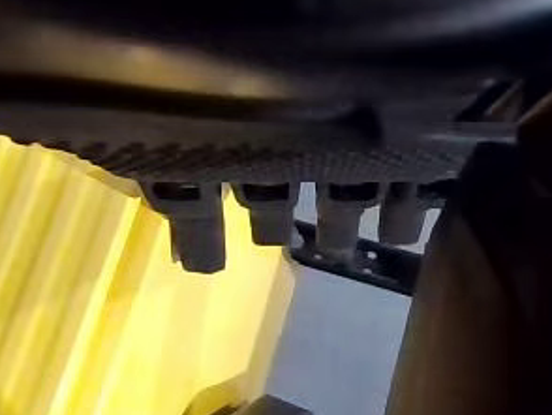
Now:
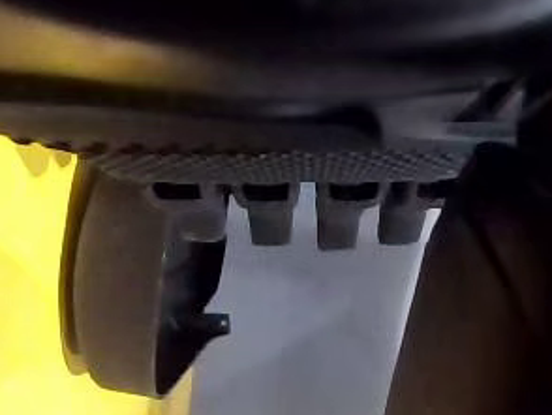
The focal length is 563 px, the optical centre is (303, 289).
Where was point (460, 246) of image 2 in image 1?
on the gripper
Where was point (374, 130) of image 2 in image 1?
on the gripper
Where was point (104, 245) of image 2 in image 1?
out of view
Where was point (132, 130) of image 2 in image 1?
on the gripper
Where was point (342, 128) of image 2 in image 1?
on the gripper
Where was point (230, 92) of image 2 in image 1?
on the gripper
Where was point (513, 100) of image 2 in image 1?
on the gripper
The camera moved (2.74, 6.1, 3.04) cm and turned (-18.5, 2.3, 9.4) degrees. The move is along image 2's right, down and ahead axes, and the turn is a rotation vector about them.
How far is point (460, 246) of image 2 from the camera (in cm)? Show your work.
In image 1: it moves with the camera, so can't triangulate
Estimated depth: about 5.7 cm
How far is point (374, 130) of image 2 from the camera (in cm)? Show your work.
In image 1: it moves with the camera, so can't triangulate
Estimated depth: about 5.8 cm
